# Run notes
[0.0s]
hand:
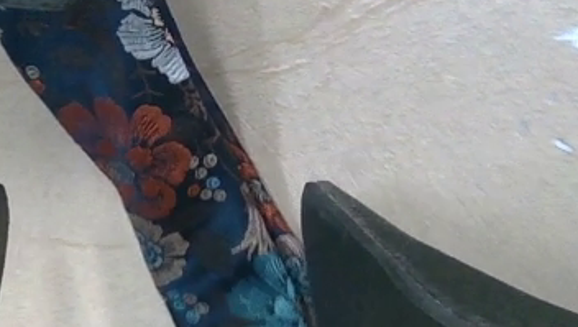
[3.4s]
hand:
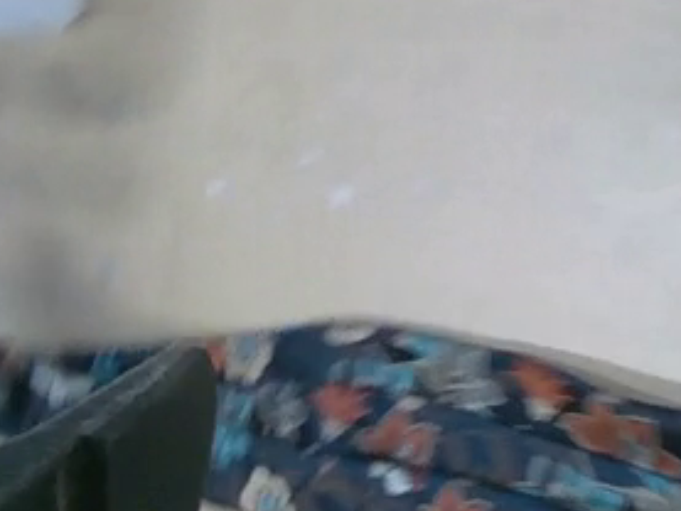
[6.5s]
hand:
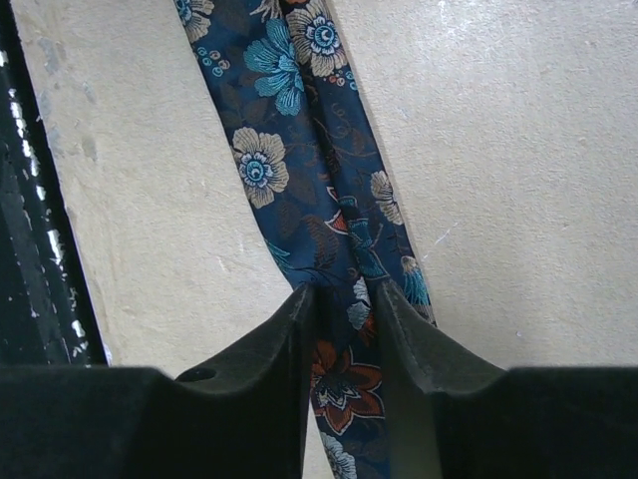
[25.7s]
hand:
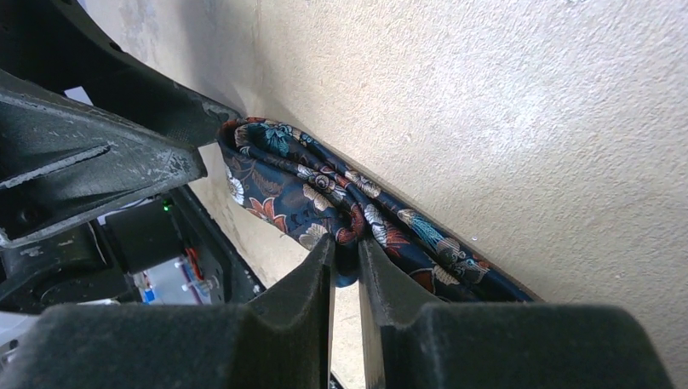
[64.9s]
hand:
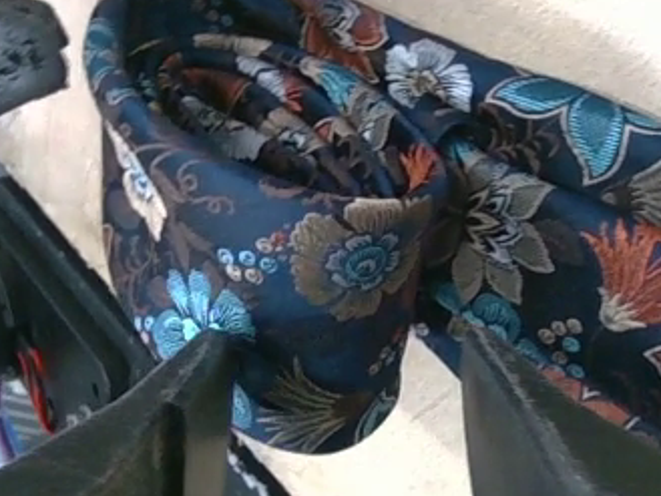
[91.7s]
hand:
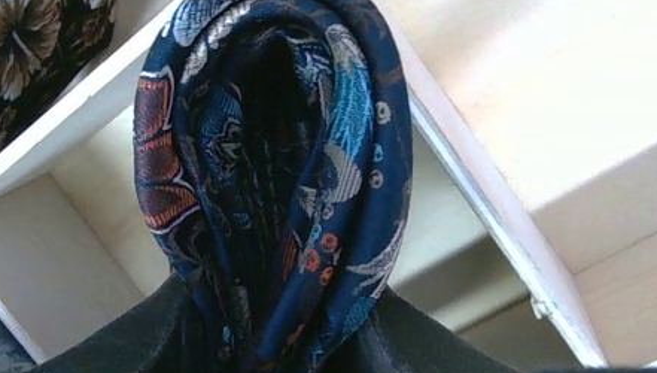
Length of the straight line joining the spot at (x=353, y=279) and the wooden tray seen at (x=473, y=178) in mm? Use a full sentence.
The spot at (x=353, y=279) and the wooden tray seen at (x=473, y=178) are 38 mm apart.
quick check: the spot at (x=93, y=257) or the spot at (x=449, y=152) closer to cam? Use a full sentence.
Looking at the spot at (x=93, y=257) and the spot at (x=449, y=152), what sits nearer the lens is the spot at (x=449, y=152).
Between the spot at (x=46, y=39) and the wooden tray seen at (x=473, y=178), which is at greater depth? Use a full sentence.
From the camera's viewpoint, the farther of the spot at (x=46, y=39) and the wooden tray seen at (x=473, y=178) is the spot at (x=46, y=39).
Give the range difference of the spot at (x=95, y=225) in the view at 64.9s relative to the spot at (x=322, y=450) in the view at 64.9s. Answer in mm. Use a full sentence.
From the camera, the spot at (x=95, y=225) in the view at 64.9s is more distant than the spot at (x=322, y=450) in the view at 64.9s by 177 mm.
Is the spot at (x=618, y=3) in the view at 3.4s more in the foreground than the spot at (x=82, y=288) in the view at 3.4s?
yep
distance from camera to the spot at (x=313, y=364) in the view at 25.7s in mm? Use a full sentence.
The camera is separated from the spot at (x=313, y=364) in the view at 25.7s by 76 mm.
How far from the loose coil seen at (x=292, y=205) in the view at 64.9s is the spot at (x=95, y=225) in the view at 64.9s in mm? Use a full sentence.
Measured point to point, the spot at (x=95, y=225) in the view at 64.9s and the loose coil seen at (x=292, y=205) in the view at 64.9s are 214 mm apart.
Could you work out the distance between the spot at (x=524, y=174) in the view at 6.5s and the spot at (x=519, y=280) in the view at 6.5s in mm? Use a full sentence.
As the crow flies, the spot at (x=524, y=174) in the view at 6.5s to the spot at (x=519, y=280) in the view at 6.5s is 35 mm.
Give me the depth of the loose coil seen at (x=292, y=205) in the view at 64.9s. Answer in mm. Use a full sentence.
The camera's distance to the loose coil seen at (x=292, y=205) in the view at 64.9s comes out to 132 mm.
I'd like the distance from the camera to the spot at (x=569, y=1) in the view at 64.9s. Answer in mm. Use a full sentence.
Along the camera's viewing axis, the spot at (x=569, y=1) in the view at 64.9s is 147 mm out.
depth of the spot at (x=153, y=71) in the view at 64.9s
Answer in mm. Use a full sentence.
The spot at (x=153, y=71) in the view at 64.9s appears at a camera distance of 167 mm.
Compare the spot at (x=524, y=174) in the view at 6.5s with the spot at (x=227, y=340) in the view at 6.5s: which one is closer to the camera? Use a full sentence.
For the spot at (x=524, y=174) in the view at 6.5s versus the spot at (x=227, y=340) in the view at 6.5s, closer to the camera is the spot at (x=524, y=174) in the view at 6.5s.
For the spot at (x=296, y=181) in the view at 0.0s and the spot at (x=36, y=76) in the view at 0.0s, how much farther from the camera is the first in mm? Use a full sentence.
Seen from the camera, the spot at (x=296, y=181) in the view at 0.0s lies further off than the spot at (x=36, y=76) in the view at 0.0s by about 30 mm.
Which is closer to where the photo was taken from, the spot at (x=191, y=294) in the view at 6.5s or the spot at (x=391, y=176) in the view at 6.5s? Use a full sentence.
From the camera's viewpoint, the closer of the spot at (x=191, y=294) in the view at 6.5s and the spot at (x=391, y=176) in the view at 6.5s is the spot at (x=391, y=176) in the view at 6.5s.
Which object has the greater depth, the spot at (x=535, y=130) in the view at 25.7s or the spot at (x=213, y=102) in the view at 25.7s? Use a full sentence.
From the camera's viewpoint, the farther of the spot at (x=535, y=130) in the view at 25.7s and the spot at (x=213, y=102) in the view at 25.7s is the spot at (x=213, y=102) in the view at 25.7s.
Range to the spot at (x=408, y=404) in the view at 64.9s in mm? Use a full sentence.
The distance between the lens and the spot at (x=408, y=404) in the view at 64.9s is 207 mm.
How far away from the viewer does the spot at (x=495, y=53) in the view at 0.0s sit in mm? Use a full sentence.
From where the picture was taken, the spot at (x=495, y=53) in the view at 0.0s is about 160 mm away.
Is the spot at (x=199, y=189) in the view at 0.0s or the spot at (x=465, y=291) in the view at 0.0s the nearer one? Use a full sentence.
Looking at the spot at (x=199, y=189) in the view at 0.0s and the spot at (x=465, y=291) in the view at 0.0s, the camera sits closer to the spot at (x=465, y=291) in the view at 0.0s.
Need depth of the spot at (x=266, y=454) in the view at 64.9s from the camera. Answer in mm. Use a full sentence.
The spot at (x=266, y=454) in the view at 64.9s is at a depth of 268 mm.
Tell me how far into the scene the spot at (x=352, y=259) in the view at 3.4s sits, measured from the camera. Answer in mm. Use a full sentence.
The spot at (x=352, y=259) in the view at 3.4s appears at a camera distance of 360 mm.
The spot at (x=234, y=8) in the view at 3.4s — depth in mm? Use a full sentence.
Measured from the camera, the spot at (x=234, y=8) in the view at 3.4s is 413 mm away.
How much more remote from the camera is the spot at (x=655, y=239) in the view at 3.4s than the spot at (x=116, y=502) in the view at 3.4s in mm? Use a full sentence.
The spot at (x=655, y=239) in the view at 3.4s is more remote from the camera than the spot at (x=116, y=502) in the view at 3.4s by 161 mm.
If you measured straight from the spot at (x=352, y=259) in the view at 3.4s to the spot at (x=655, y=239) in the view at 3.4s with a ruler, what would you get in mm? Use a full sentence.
The segment joining the spot at (x=352, y=259) in the view at 3.4s and the spot at (x=655, y=239) in the view at 3.4s has a length of 116 mm.
